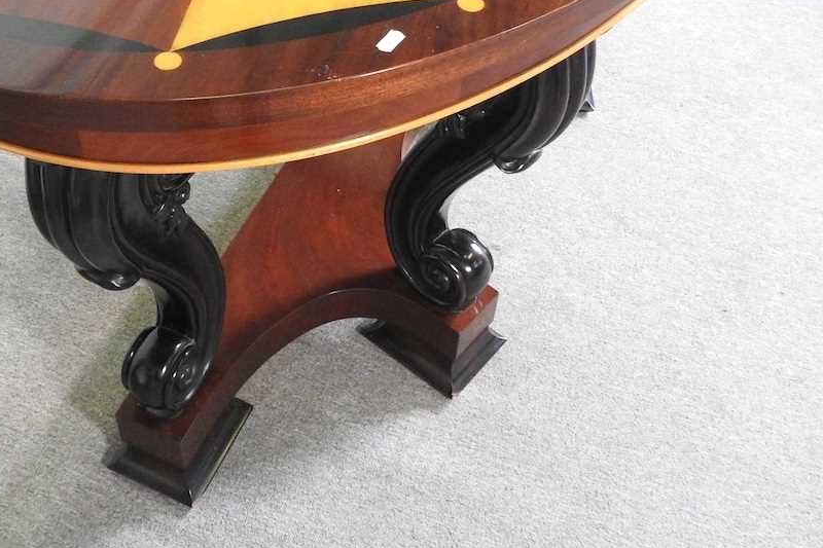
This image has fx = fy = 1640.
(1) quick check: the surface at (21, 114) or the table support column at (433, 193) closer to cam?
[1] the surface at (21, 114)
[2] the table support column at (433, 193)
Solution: [1]
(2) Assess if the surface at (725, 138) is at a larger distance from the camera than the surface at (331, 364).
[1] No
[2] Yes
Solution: [2]
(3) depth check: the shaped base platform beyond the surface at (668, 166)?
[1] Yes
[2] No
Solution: [2]
